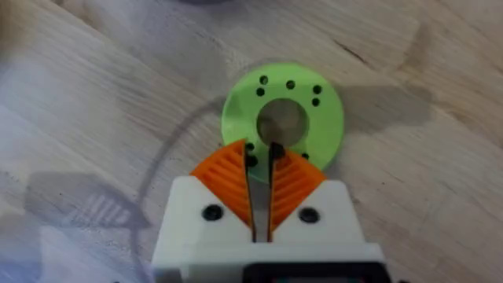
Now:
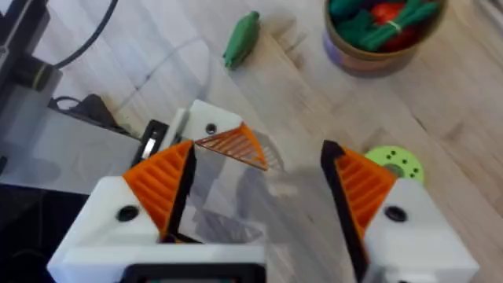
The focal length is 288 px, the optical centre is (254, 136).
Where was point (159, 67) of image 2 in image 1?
out of view
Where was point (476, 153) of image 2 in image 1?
[463, 75]
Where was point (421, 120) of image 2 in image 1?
[353, 47]
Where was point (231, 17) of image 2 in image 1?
out of view
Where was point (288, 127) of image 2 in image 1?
[124, 143]
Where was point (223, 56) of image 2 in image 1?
out of view
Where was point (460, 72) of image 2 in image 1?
out of view
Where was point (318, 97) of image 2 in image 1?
[156, 68]
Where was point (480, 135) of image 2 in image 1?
[462, 40]
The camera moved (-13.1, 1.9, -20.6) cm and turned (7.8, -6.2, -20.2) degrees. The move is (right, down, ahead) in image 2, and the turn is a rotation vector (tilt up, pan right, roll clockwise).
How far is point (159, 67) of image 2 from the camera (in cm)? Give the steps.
In image 1: out of view, so can't triangulate
Depth ≈ 48.2 cm
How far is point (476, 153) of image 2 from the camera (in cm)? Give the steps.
In image 1: (463, 75)
Lens distortion: small
Without the rotation = (463, 75) rotated by (-7.8, 6.2, 20.2) degrees = (516, 198)
Shift in y = 198 - 153 = 45 px
Pixels from centre = 198 - 136 = 62 px
Depth = (focal length · move down - pixels from centre · move ahead) / shift = (288 · 1.9 - 62 · (-20.6)) / 45 = (547.2 - (-1277.2)) / 45 = 1824.4 / 45 = 40.5 cm
